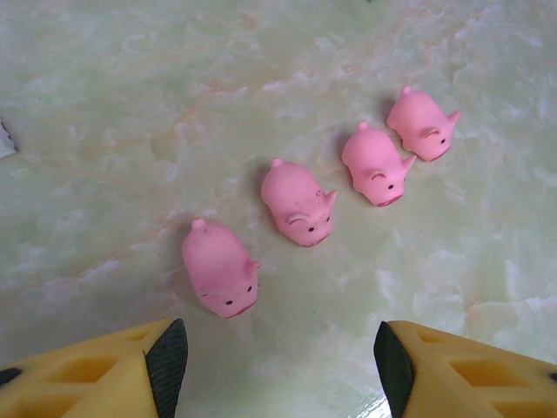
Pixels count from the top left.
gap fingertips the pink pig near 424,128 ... 16.8 centimeters.
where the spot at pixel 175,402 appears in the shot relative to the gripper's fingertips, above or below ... Below.
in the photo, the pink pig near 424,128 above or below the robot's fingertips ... Above.
